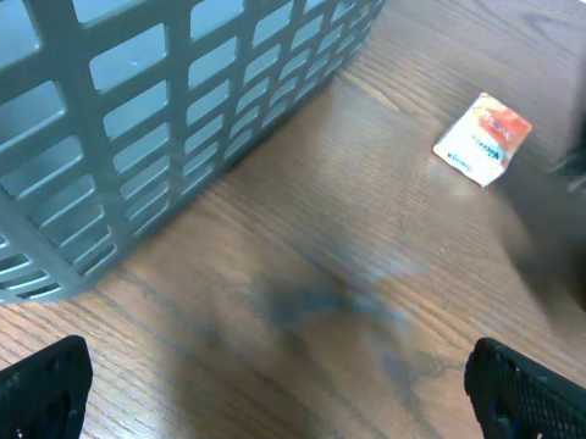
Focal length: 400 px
In this image, the depth of the small orange-and-white sachet @ x=481, y=137 is roughly 0.324 m.
In this image, the depth of the grey plastic lattice basket @ x=128, y=135 is roughly 0.145 m.
The physical width of the small orange-and-white sachet @ x=481, y=137 comes out to 0.053 m.
